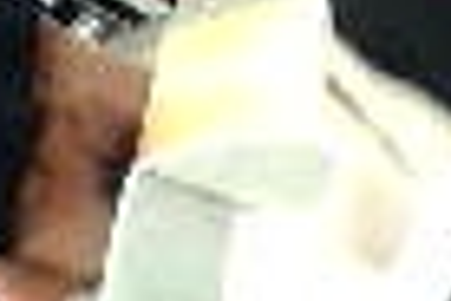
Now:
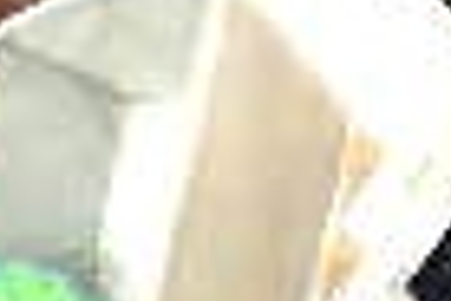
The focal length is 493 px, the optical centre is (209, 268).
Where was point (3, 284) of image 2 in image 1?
out of view
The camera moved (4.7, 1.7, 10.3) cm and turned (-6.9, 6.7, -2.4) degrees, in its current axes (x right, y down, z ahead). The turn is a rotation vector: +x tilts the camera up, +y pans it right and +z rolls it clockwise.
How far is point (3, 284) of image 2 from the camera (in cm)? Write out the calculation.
Same point in image 1: out of view, so can't triangulate
Depth ≈ 33.7 cm
